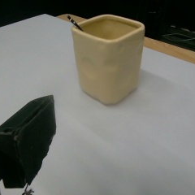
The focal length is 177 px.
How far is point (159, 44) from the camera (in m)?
0.489
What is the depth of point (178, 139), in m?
0.235
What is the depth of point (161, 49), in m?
0.470
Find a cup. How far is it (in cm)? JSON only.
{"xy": [109, 58], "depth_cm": 22.0}
